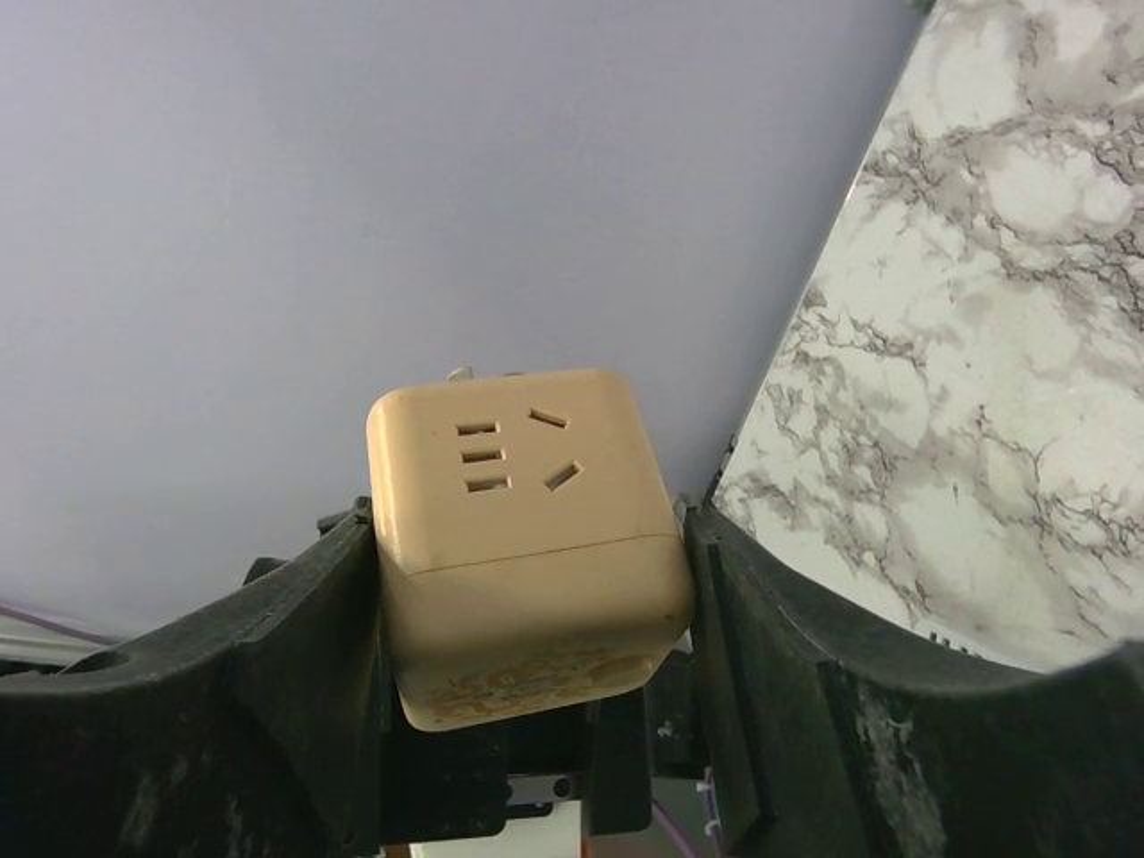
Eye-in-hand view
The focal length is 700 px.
Approaching the tan plug @ <538, 576> to sweep it over to the marble @ <939, 451>: come at it from the right or left, in camera terms?

Left.

Listing them right to left as the camera sees them, which should I name first, the marble @ <939, 451> or the tan plug @ <538, 576>?

The marble.

If a background remover erased everything farther away than the nearer of the tan plug @ <538, 576> and the marble @ <939, 451>, would the tan plug @ <538, 576> be erased?

No.

Does the marble @ <939, 451> fail to be farther from the lens than the tan plug @ <538, 576>?

No.

